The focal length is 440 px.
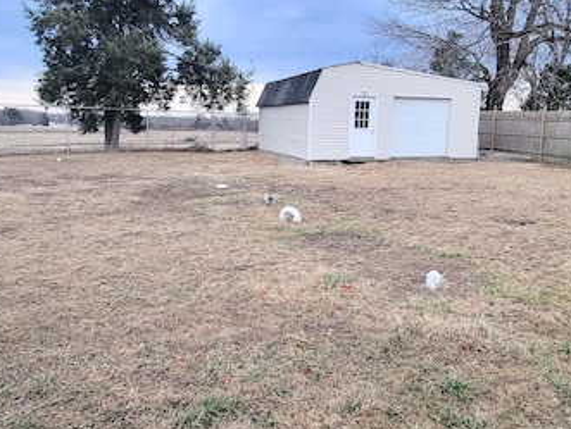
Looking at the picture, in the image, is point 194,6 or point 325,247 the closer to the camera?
point 325,247

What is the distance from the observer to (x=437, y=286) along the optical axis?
10.6 ft

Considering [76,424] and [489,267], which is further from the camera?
[489,267]

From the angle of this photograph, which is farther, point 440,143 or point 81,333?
point 440,143

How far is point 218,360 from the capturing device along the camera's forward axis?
7.66 ft

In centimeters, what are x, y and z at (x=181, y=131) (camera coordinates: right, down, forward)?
(-405, -335, 1756)

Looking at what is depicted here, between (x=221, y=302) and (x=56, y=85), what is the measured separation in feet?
49.5

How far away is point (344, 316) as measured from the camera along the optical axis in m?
2.81

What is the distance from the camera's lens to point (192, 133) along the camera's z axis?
58.1 ft

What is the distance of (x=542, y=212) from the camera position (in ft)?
19.1

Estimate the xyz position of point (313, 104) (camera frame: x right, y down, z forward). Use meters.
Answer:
(0.79, -3.05, 11.88)

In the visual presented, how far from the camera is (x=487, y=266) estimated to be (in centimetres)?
373

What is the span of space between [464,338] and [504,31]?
16.7 m

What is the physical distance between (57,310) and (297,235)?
2.42m

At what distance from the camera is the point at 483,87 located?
43.6 feet

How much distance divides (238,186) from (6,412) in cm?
630

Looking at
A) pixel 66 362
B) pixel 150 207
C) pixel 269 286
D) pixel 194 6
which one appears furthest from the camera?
pixel 194 6

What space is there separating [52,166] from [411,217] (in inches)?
378

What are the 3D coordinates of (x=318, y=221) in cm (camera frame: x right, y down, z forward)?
(42, 6, 537)

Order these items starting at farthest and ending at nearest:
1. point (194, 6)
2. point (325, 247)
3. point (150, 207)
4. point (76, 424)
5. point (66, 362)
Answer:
point (194, 6) → point (150, 207) → point (325, 247) → point (66, 362) → point (76, 424)

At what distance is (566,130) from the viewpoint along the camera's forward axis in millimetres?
11775

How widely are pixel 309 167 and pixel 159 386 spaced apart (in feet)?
31.7

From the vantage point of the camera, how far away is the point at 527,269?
364 cm
